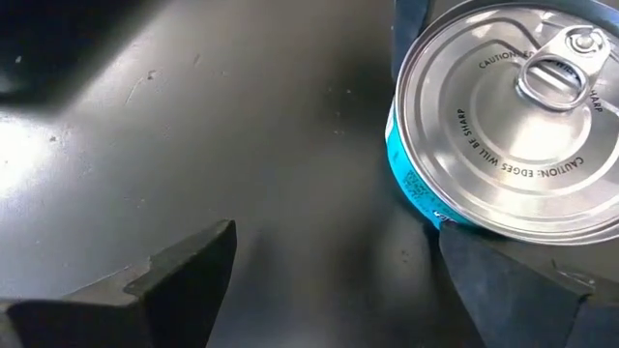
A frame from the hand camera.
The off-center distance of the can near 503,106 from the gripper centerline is 0.050 m right.
